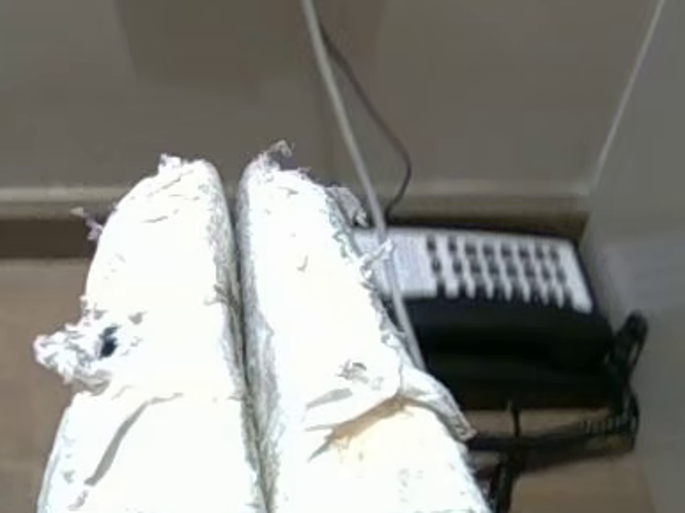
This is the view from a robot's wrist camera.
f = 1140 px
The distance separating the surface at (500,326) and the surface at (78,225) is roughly 35.3 centimeters.
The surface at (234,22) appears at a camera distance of 82.9 centimeters.
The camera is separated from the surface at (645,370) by 90.4 centimeters.
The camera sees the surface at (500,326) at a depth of 89.9 centimeters.
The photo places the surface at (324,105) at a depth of 89.9 centimeters.
